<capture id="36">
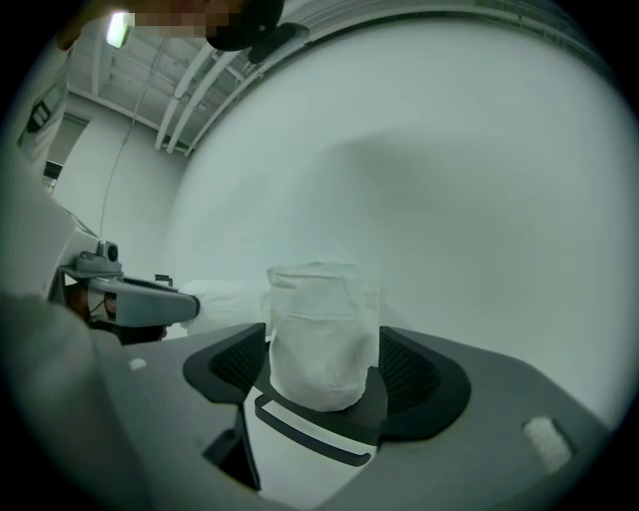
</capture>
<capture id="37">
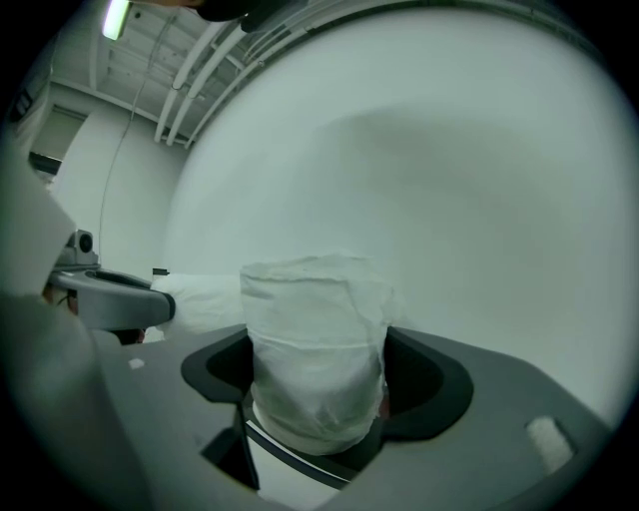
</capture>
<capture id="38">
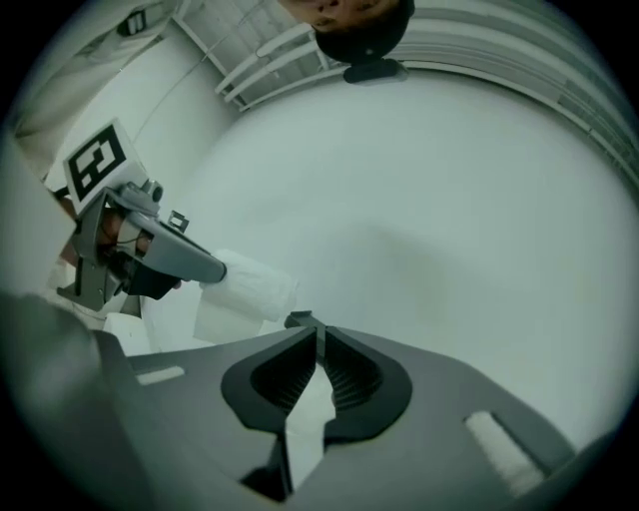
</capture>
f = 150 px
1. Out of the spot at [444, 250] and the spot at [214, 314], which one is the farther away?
I think the spot at [444, 250].
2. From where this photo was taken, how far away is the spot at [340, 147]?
Its depth is about 42.2cm.
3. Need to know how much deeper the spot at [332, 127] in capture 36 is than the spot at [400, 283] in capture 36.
It's 8.6cm deeper.
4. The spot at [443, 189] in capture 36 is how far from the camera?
Estimated at 13.8cm.
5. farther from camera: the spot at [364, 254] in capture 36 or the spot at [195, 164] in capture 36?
The spot at [195, 164] in capture 36 is more distant.
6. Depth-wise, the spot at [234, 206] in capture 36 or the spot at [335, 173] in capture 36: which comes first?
The spot at [335, 173] in capture 36 is nearer.
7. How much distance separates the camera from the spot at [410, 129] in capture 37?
Roughly 13.1cm.
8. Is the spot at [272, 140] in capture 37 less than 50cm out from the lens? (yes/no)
yes
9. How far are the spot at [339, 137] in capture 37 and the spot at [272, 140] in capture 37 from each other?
My estimate is 16.2cm.
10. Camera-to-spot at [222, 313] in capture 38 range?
Looks like 15.6cm.
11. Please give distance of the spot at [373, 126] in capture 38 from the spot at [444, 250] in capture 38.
Around 47.0cm, point to point.
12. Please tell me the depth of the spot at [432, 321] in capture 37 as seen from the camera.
10.4cm or so.
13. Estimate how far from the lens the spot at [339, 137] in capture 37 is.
It's 17.5cm away.
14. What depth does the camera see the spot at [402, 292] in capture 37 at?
Around 12.0cm.
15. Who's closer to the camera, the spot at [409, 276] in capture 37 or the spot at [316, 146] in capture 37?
Should be the spot at [409, 276] in capture 37.
